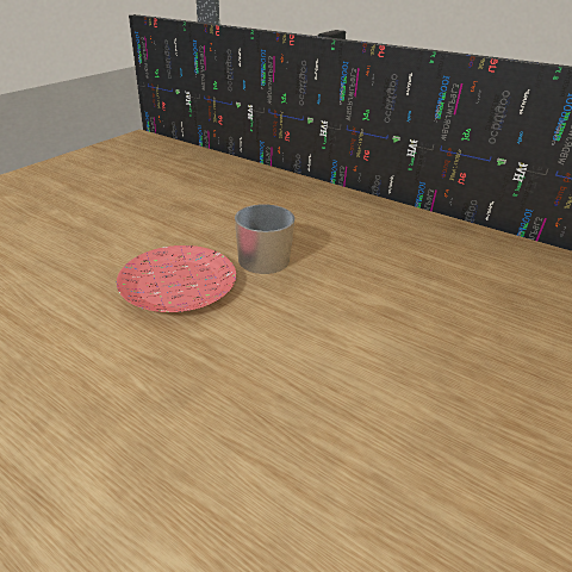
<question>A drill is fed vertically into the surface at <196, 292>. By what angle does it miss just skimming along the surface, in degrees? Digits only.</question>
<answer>90</answer>
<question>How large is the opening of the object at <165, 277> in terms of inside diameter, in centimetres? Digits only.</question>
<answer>18</answer>
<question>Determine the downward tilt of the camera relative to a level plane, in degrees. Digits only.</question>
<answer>35</answer>
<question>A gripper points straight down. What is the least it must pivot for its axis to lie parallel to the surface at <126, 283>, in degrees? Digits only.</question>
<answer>64</answer>
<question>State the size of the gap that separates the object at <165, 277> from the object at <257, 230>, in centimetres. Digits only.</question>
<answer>2</answer>
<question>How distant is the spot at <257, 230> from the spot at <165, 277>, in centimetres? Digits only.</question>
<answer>16</answer>
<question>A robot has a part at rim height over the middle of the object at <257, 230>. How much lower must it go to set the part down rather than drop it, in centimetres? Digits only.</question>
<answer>8</answer>
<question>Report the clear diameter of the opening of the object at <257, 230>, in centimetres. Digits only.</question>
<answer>9</answer>
